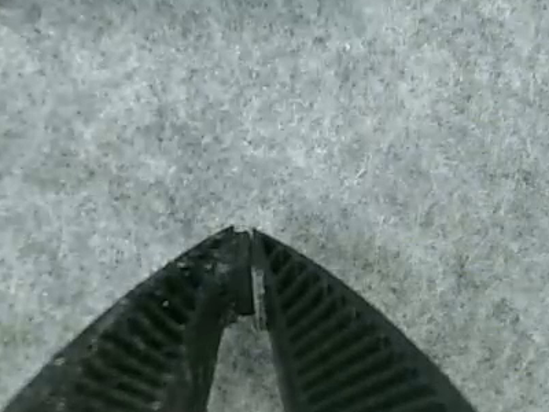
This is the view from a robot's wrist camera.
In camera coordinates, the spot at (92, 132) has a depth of 13 centimetres.
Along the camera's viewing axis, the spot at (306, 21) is 14 centimetres out.
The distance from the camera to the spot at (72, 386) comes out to 9 centimetres.
